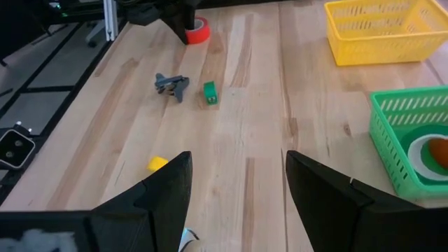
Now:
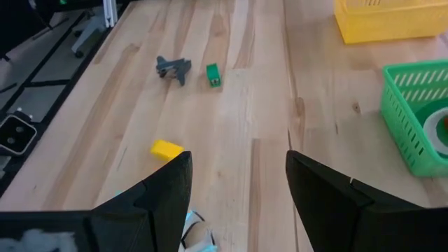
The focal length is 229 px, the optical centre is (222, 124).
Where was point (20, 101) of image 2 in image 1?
[16, 109]
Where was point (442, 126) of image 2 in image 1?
[426, 151]
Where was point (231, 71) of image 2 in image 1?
[227, 89]
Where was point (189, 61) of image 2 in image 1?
[187, 79]
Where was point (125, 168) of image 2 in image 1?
[122, 184]
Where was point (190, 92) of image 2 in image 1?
[188, 108]
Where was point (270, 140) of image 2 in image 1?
[264, 159]
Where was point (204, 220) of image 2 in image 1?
[198, 239]
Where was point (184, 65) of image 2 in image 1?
[182, 82]
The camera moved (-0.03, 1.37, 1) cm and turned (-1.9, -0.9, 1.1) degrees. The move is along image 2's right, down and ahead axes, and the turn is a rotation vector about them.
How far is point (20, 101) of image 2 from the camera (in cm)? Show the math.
Match in image 1: (16, 109)
Lens distortion: small
Without the rotation = (16, 109) rotated by (1.9, 0.9, -1.1) degrees = (22, 105)
Parallax in y = 105 − 101 = 4 px, too small to triangulate
Depth ≈ 184.8 cm
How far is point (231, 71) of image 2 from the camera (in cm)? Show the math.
Match in image 1: (227, 89)
Lens distortion: small
Without the rotation = (227, 89) rotated by (1.9, 0.9, -1.1) degrees = (230, 81)
Parallax in y = 81 − 71 = 10 px
Pixels from centre = 81 − 124 = -43 px
Depth = (focal length × move down − pixels from centre × move ahead) / parallax = (229 × 1.37 − (-43) × 1) / 10 = (313.73 − (-43)) / 10 = 356.73 / 10 = 35.7 cm
